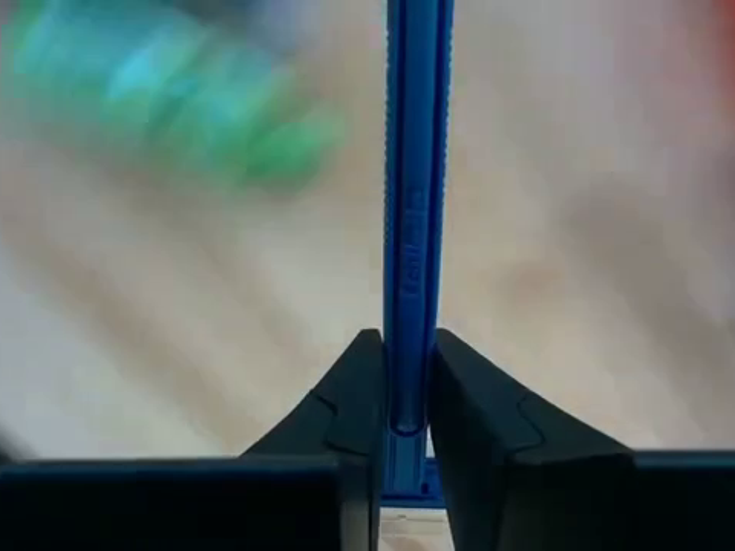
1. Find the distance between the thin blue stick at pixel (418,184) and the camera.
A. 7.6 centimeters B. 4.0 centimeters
A
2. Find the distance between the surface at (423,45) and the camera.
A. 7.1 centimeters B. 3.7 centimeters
A
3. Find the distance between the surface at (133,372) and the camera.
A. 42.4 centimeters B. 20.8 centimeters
B
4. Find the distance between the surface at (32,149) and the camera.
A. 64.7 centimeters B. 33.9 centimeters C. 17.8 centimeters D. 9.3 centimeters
C
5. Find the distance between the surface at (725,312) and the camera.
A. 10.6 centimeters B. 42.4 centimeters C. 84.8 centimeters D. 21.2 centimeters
D
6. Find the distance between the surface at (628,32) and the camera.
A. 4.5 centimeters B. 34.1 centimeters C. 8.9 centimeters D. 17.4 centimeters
D
